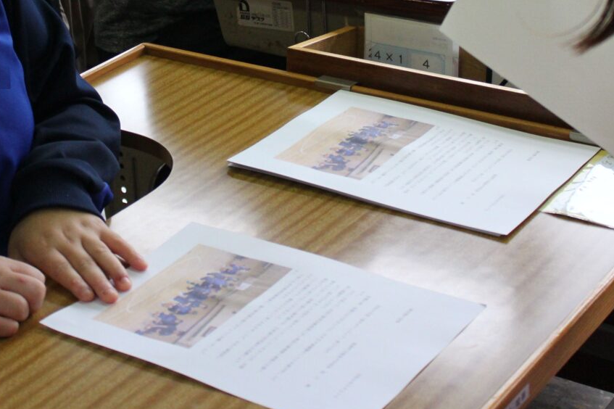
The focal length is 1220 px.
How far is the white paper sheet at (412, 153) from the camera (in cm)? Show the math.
Edge pixels: (228, 163), (595, 149)
Actual span ≈ 37.6 cm
Span in the image = √((595 - 228)² + (163 - 149)²) = 367 px
Distance = focal length · actual span / span in the image = 1220 · 37.6 / 367 = 125.0 cm
